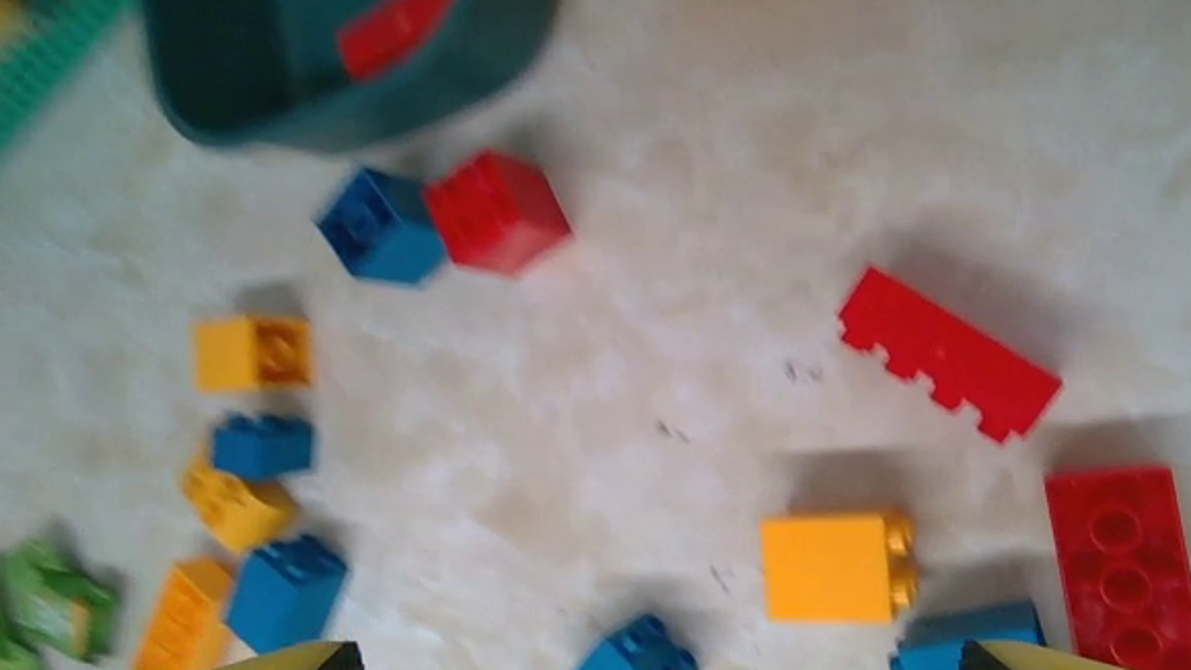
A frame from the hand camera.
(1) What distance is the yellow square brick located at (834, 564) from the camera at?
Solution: 24.2 centimeters
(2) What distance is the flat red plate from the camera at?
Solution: 22.0 centimeters
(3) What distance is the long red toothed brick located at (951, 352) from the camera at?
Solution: 22.9 centimeters
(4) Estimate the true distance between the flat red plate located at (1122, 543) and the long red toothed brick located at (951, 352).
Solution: 6.9 centimeters
